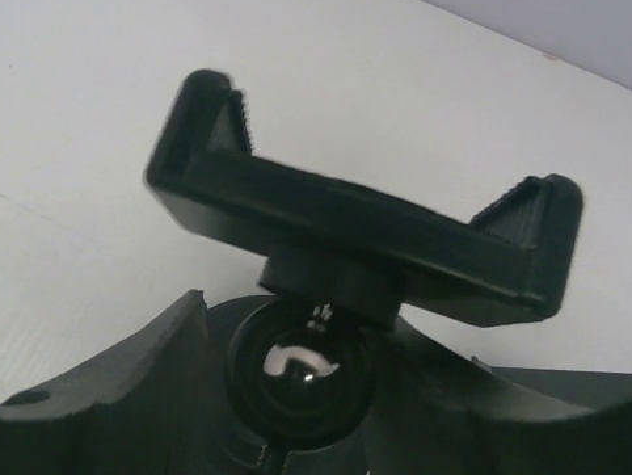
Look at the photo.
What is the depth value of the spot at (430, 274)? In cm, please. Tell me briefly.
It's 8.9 centimetres away.
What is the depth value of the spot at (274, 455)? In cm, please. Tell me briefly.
It's 10.4 centimetres away.
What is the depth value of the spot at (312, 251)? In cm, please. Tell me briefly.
It's 9.6 centimetres away.
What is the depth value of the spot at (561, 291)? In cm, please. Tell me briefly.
It's 8.9 centimetres away.
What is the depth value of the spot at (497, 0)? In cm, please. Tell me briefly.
It's 34.1 centimetres away.
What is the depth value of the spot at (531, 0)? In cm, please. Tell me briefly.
It's 33.2 centimetres away.
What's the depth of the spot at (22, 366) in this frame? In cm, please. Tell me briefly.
It's 24.6 centimetres away.
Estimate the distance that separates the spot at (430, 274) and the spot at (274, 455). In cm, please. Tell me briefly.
I get 5.0 centimetres.
